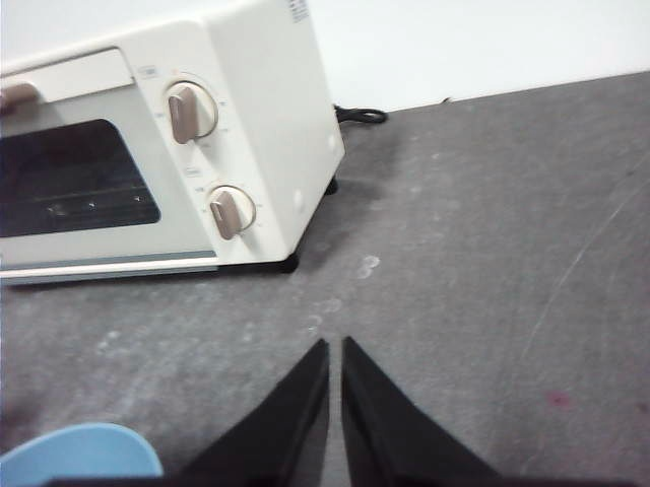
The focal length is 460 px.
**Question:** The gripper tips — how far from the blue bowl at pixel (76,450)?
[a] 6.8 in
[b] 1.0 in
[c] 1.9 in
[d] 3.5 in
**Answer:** a

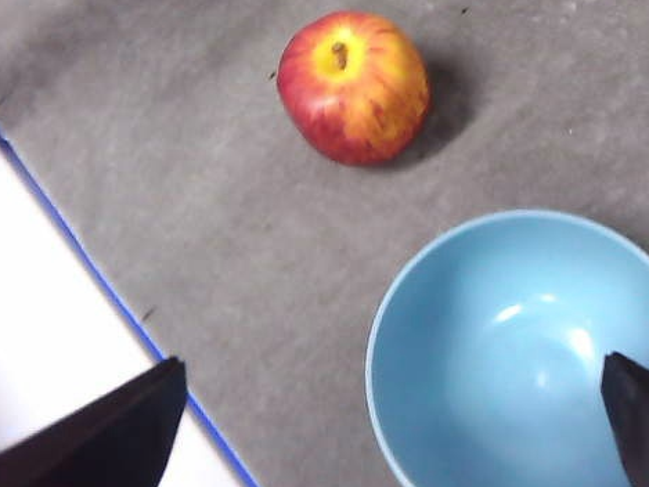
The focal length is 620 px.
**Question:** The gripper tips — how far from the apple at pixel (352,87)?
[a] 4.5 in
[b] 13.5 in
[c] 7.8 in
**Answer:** c

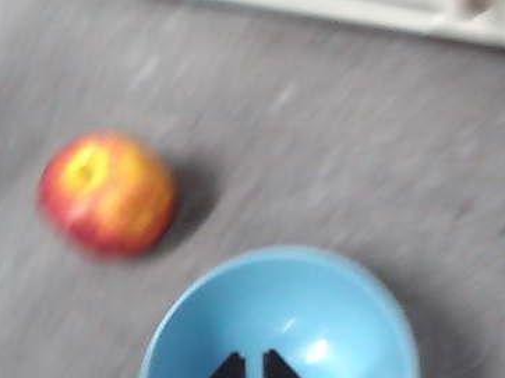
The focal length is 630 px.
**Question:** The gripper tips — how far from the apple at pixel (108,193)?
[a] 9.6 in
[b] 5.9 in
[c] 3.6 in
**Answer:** a

